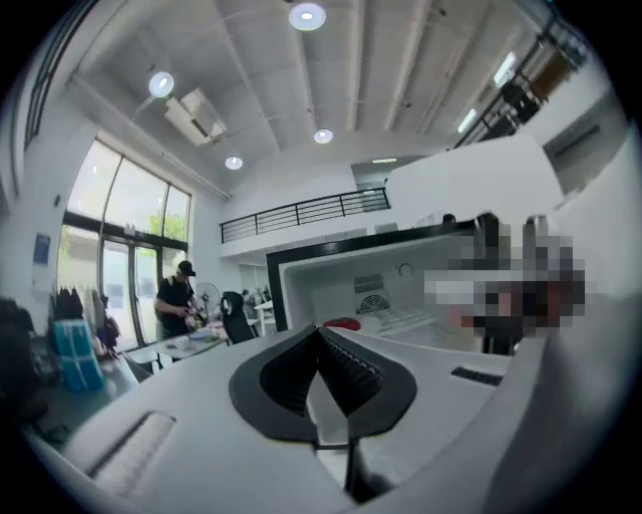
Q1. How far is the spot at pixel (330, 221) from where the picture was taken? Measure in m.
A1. 4.32

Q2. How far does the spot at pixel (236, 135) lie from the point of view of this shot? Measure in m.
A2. 3.33

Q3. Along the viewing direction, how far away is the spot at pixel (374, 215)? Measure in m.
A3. 4.22

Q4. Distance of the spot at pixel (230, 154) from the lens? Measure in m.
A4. 3.79

